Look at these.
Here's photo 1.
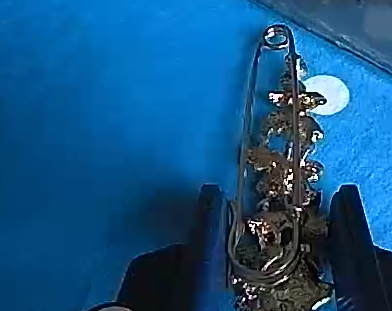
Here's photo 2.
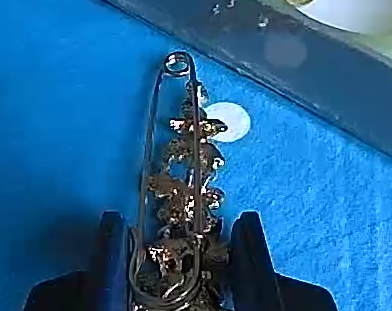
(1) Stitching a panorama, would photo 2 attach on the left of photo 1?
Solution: no
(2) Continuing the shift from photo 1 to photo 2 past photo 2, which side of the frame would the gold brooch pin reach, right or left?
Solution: left
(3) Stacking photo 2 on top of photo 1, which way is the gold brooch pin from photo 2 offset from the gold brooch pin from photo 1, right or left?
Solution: left
